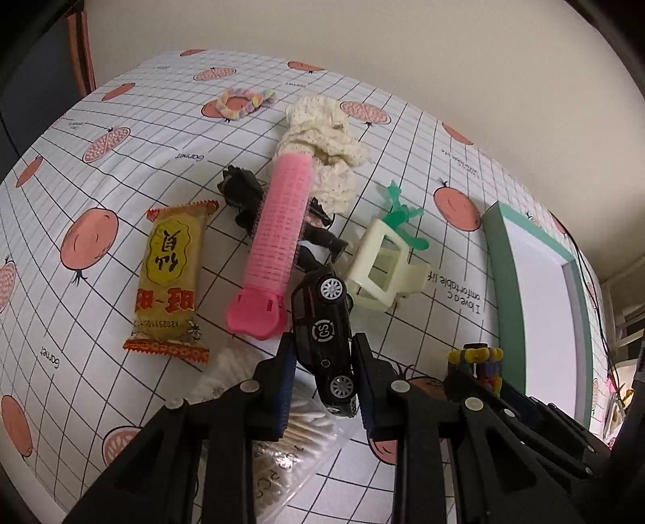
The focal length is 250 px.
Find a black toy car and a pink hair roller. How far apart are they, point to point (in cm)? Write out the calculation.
Black toy car: at (321, 302), depth ≈ 10.8 cm
Pink hair roller: at (256, 313), depth ≈ 11.7 cm
Gap in the image plane ≈ 3.2 cm
Depth gap = 11.7 - 10.8 = 0.9 cm
Total distance = √(gap in the image plane² + depth gap²) = √(3.2² + 0.9²) = 3.3 cm
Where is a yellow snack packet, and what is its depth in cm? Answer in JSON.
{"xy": [164, 326], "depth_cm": 11.1}
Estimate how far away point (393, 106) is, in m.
0.311
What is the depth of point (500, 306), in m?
0.187
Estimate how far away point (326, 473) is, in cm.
11.5
